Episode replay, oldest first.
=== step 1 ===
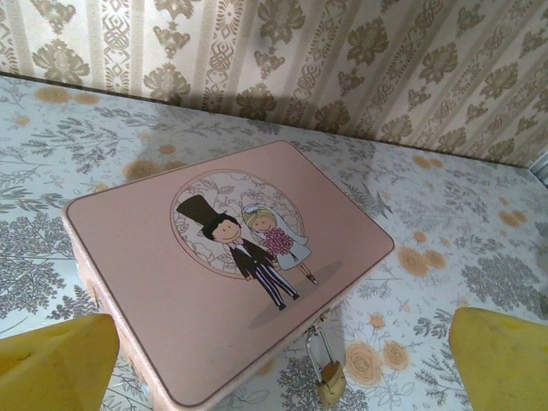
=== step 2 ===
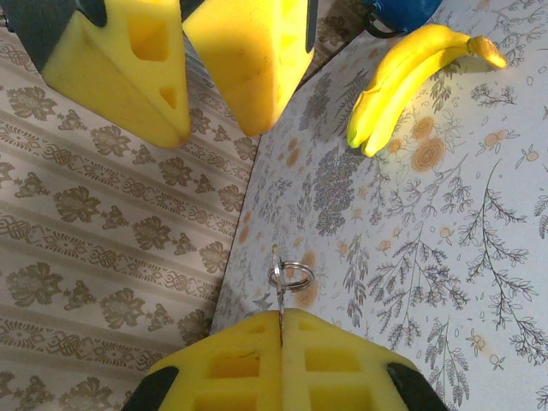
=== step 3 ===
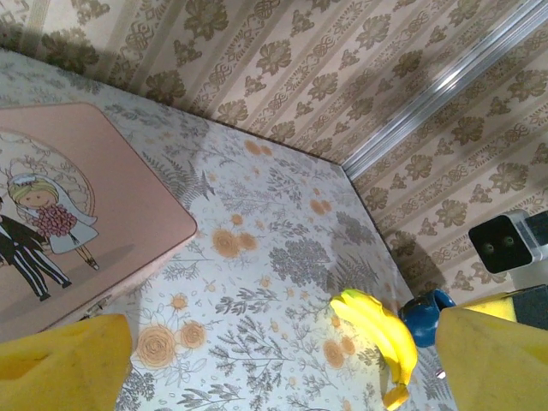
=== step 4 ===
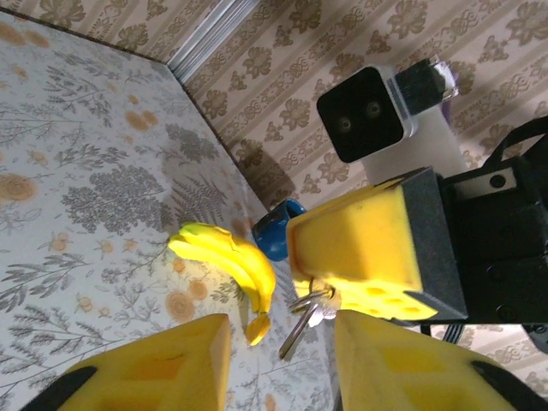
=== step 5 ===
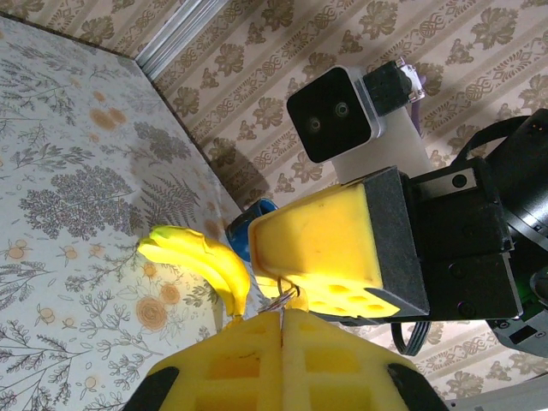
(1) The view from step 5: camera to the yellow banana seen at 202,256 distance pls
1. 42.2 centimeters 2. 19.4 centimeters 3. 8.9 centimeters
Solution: 1. 42.2 centimeters
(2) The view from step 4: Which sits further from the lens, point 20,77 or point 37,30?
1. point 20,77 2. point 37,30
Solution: 2. point 37,30
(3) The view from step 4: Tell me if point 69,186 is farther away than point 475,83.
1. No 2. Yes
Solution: 1. No
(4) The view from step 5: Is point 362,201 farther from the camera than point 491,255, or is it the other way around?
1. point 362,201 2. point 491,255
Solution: 2. point 491,255
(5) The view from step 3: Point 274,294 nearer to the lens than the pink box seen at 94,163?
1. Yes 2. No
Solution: 2. No
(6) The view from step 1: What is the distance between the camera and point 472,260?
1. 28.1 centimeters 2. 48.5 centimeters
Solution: 2. 48.5 centimeters
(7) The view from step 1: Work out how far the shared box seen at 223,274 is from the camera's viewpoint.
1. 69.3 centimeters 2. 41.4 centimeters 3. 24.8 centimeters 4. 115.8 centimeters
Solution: 3. 24.8 centimeters
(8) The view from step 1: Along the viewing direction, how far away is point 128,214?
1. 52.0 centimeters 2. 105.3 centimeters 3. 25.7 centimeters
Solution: 3. 25.7 centimeters
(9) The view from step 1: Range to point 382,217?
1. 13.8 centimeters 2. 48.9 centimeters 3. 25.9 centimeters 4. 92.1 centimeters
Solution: 2. 48.9 centimeters
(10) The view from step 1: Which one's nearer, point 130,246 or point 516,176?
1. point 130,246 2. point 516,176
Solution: 1. point 130,246
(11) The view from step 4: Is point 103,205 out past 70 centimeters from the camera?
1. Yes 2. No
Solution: 2. No
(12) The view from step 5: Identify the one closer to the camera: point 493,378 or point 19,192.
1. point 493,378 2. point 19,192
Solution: 2. point 19,192
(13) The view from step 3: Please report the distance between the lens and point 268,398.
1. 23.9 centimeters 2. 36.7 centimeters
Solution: 2. 36.7 centimeters
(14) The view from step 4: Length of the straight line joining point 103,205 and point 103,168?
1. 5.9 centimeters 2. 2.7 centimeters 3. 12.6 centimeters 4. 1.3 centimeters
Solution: 1. 5.9 centimeters
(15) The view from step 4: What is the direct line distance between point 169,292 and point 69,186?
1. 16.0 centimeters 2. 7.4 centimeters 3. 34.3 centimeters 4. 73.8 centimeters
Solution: 1. 16.0 centimeters
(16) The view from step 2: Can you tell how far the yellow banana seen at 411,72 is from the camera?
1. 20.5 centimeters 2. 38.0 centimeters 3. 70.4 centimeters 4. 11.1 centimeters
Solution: 2. 38.0 centimeters
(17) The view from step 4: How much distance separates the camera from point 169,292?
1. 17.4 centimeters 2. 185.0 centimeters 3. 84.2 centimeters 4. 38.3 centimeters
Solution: 4. 38.3 centimeters
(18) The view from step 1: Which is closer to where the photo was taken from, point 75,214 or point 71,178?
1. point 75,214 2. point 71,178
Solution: 1. point 75,214
